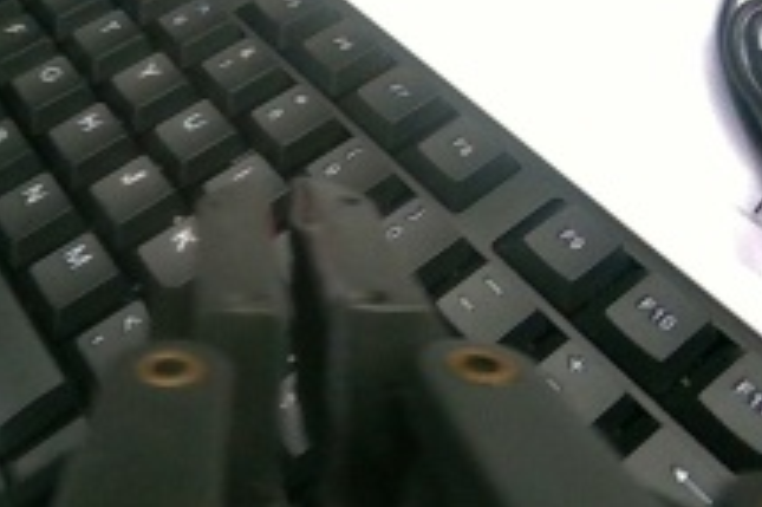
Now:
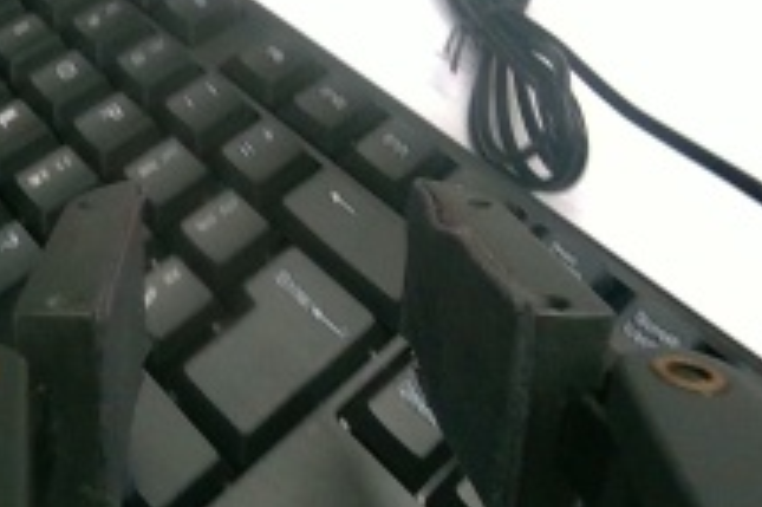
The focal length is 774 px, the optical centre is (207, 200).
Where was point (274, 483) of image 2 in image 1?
out of view
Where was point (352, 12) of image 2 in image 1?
[624, 142]
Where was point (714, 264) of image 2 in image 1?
out of view
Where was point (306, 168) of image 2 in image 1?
[629, 416]
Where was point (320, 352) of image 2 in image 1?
out of view
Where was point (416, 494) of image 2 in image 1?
out of view
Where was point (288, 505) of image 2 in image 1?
out of view
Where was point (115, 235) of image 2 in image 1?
on the gripper
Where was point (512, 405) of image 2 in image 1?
on the gripper
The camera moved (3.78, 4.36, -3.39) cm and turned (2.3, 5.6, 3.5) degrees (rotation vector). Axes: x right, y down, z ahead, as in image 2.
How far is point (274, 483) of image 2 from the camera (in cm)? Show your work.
In image 1: out of view, so can't triangulate
Depth ≈ 12.8 cm
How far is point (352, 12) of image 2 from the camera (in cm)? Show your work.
In image 1: (624, 142)
Lens distortion: small
With the camera's turn undone = (624, 142) rotated by (-2.3, -5.6, -3.5) degrees = (527, 153)
Disparity in x = 527 - 352 = 175 px
Pixels from centre = 527 - 207 = 320 px
Depth = (focal length · move right - pixels from centre · move ahead) / disparity = (774 · 3.78 - 320 · (-3.39)) / 175 = (2925.72 - (-1084.8)) / 175 = 4010.52 / 175 = 22.9 cm
